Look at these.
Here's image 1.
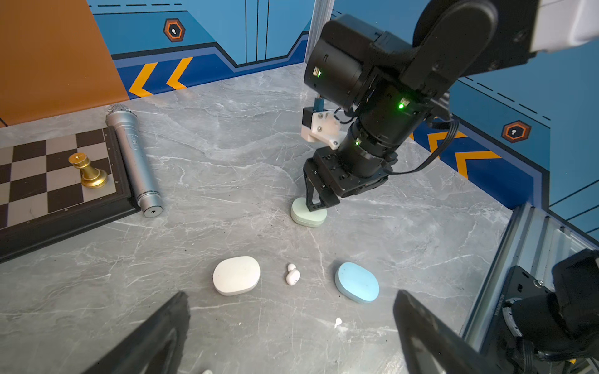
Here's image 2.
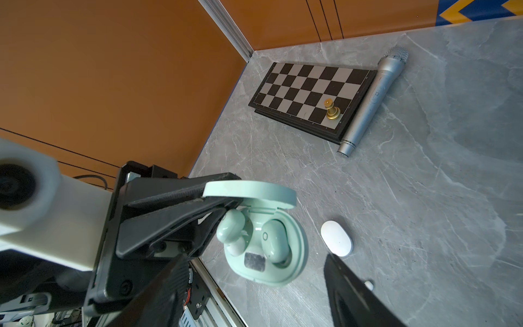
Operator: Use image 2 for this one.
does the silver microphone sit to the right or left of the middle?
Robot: right
